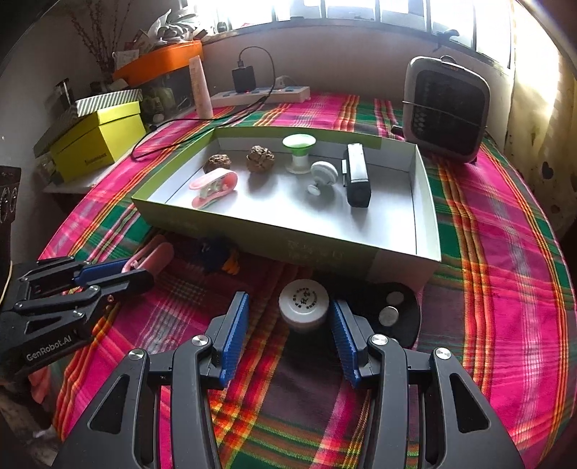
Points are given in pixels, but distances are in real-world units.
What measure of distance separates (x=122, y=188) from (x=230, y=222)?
0.253 metres

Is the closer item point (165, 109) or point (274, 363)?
point (274, 363)

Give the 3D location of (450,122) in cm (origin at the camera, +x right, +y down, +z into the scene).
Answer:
(19.9, -14.5, 18.5)

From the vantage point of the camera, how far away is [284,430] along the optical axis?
8.2cm

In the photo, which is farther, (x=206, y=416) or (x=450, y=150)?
(x=450, y=150)

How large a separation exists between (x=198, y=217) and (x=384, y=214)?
0.141 meters

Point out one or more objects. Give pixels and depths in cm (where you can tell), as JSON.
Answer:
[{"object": "black bar", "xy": [357, 175], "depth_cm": 16.2}, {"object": "white knob", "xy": [323, 177], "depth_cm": 18.1}, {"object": "green-and-white spool", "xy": [298, 153], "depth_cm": 20.2}, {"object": "green tray", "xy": [289, 242], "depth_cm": 12.6}, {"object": "small white jar", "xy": [304, 304], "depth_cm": 10.4}, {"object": "yellow box", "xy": [97, 144]}]

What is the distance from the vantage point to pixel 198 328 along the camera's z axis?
0.123 m

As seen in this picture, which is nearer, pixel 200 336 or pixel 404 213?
pixel 200 336

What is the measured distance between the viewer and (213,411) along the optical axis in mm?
89

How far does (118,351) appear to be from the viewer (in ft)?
0.361

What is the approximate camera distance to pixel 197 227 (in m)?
0.153

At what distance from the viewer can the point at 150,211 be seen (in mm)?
162

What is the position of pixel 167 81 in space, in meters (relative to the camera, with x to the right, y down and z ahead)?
(-0.317, -0.426, 0.409)

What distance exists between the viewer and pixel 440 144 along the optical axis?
0.698 ft

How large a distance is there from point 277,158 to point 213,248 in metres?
0.142

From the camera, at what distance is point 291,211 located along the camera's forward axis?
17.9 centimetres

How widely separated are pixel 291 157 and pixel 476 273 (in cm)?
21.4
